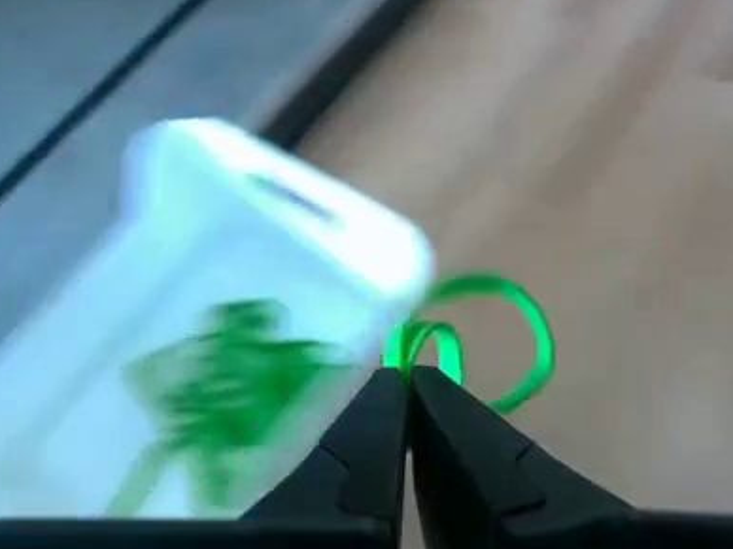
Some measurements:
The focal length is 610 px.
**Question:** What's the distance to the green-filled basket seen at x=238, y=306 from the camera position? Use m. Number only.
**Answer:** 0.299

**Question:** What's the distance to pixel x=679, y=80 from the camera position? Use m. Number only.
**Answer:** 0.323

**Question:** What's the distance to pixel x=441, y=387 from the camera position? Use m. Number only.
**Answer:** 0.095

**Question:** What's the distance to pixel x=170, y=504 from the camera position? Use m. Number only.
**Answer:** 0.261

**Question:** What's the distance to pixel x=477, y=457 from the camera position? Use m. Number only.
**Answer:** 0.071

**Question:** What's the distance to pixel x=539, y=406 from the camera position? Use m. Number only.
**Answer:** 0.257

